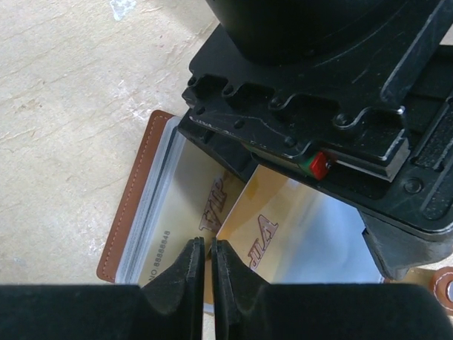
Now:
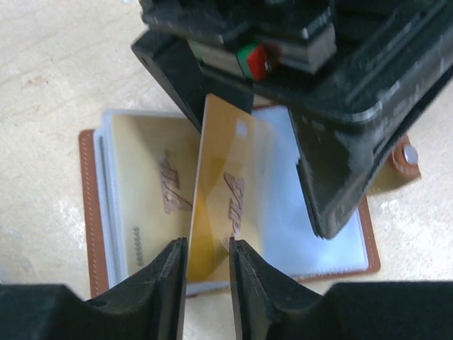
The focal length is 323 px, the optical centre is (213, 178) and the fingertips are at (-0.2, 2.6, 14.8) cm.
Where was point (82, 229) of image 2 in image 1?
[86, 254]
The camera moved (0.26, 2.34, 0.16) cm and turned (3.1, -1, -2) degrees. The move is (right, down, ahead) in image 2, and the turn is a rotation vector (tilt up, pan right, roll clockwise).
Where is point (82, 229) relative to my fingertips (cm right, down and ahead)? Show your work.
In image 1: (86, 254)
Lens distortion: small
Corrected for the turn = (86, 254) rotated by (-3.1, 1, 2) degrees = (88, 268)
Parallax in y = 268 - 229 = 39 px
Pixels from centre = 268 - 178 = 90 px
Depth = (focal length * move down - pixels from centre * move ahead) / parallax = (323 * 2.34 - 90 * 0.16) / 39 = (755.82 - 14.4) / 39 = 741.42 / 39 = 19.0 cm
Right of the camera = (x - centre x) * depth / focal length = (82 - 213) * 19.0 / 323 = -7.7 cm
Down from the camera = (y - centre y) * depth / focal length = (229 - 178) * 19.0 / 323 = 3.0 cm
From the fingertips = (right, down, depth) - fingertips = (-7.7, 3.0, 19.0) - (-0.2, 2.6, 14.8) = (-7.5, 0.4, 4.2) cm
Between the fingers? no
